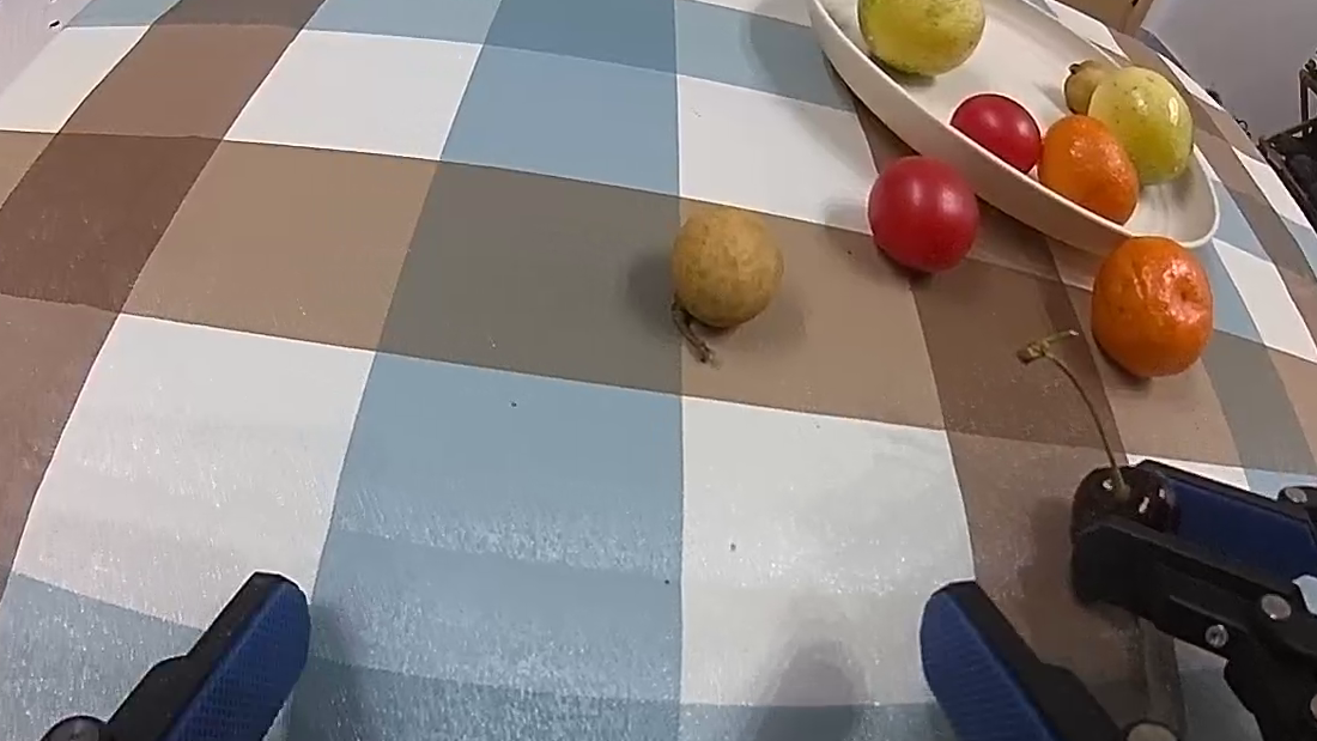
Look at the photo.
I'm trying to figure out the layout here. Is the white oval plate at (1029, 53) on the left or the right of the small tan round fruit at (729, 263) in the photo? right
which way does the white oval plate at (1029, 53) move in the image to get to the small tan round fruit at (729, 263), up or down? down
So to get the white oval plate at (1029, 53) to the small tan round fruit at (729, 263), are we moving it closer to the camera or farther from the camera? closer
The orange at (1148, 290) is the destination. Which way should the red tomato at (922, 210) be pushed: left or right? right
